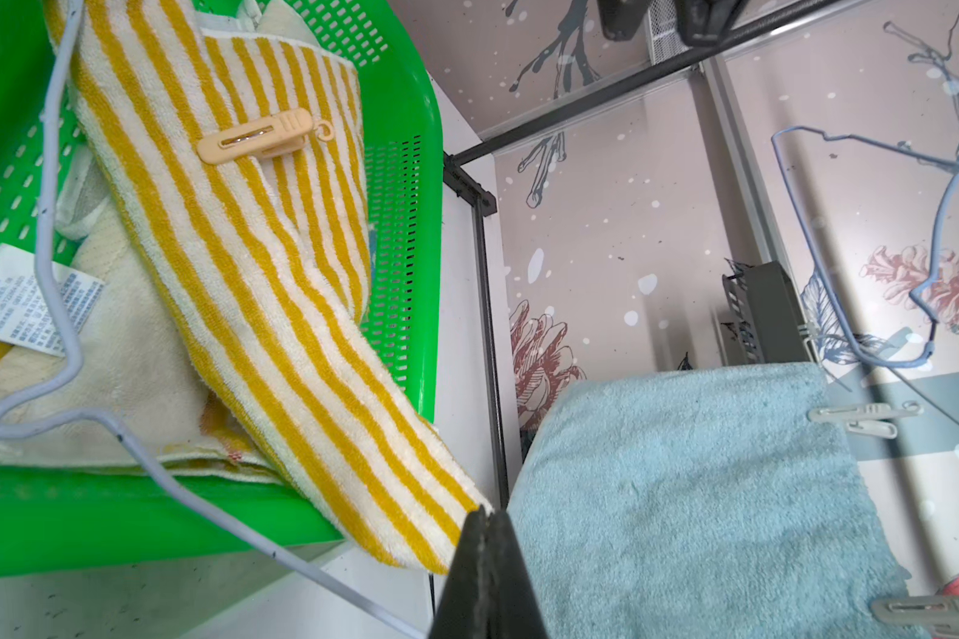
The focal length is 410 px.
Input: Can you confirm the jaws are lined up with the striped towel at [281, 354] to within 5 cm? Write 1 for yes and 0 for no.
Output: 0
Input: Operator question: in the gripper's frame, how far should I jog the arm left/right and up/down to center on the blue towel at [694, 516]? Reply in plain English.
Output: The sideways and vertical offset from the gripper's axis to the blue towel at [694, 516] is 18.3 cm right and 23.8 cm down.
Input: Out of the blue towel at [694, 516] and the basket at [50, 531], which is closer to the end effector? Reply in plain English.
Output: In the comparison of the blue towel at [694, 516] and the basket at [50, 531], the gripper's nearest is the basket.
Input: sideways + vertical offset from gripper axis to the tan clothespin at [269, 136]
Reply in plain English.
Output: Aligning the claw with the tan clothespin at [269, 136] in the gripper's own frame takes 12.3 cm left and 6.1 cm up.
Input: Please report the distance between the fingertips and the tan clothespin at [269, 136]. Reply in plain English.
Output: The tan clothespin at [269, 136] sits 22.5 cm from the gripper's fingertips.
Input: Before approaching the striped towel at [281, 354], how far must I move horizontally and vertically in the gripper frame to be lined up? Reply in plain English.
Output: Aligning the claw with the striped towel at [281, 354] in gripper coordinates takes 10.3 cm left and 2.6 cm down.
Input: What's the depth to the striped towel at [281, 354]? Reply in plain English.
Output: The depth at the striped towel at [281, 354] is 20.2 cm.
